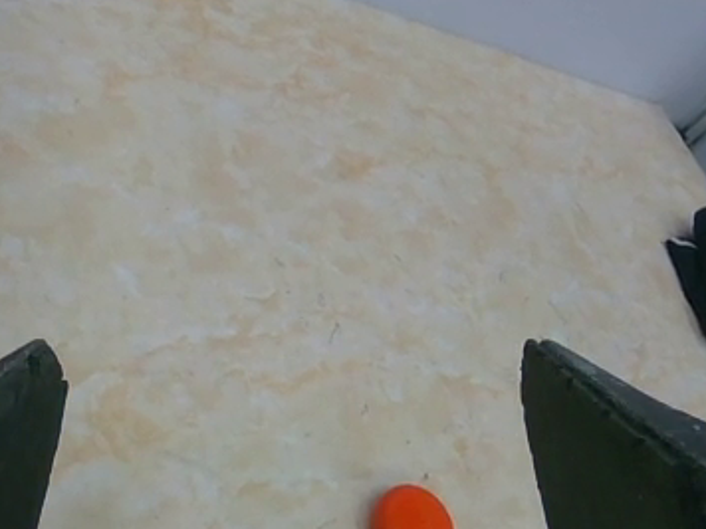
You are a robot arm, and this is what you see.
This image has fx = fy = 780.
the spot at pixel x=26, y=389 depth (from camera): 12.1 cm
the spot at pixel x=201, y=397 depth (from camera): 43.0 cm
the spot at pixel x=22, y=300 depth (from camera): 40.9 cm
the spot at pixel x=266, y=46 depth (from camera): 67.3 cm
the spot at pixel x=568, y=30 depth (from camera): 90.9 cm
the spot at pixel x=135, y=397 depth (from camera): 40.9 cm
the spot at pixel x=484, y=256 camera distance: 64.5 cm
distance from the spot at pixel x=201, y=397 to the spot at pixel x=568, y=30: 67.6 cm
